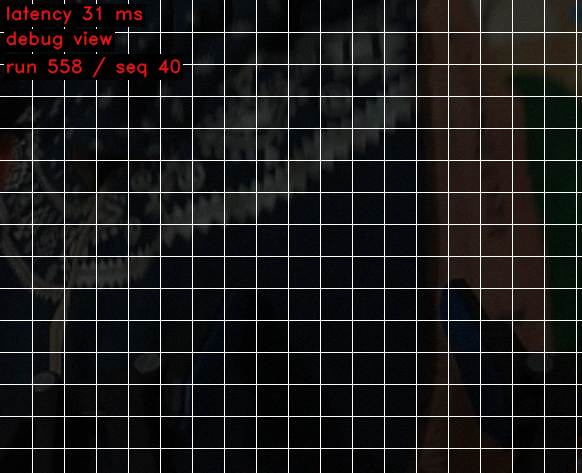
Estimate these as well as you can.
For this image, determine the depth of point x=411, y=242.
122 millimetres
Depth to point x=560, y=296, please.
115 millimetres
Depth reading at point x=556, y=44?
165 millimetres
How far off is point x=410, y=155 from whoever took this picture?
132 millimetres
